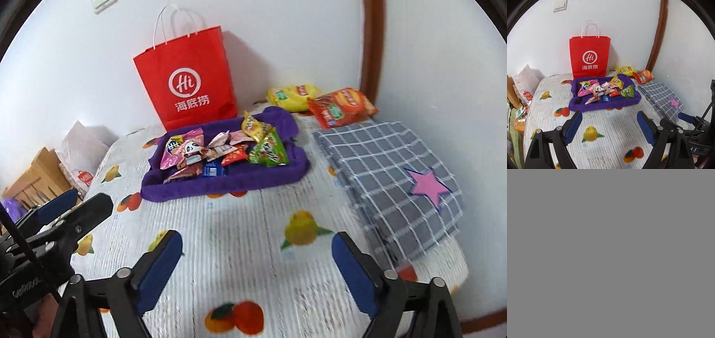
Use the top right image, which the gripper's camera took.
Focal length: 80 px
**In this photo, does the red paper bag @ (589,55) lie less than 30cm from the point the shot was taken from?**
no

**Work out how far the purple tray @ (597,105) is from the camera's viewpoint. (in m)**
0.329m

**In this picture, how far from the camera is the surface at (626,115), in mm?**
342mm

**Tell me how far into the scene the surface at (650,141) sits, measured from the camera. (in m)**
0.064m

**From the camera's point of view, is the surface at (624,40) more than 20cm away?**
yes

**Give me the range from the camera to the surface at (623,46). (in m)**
0.544m

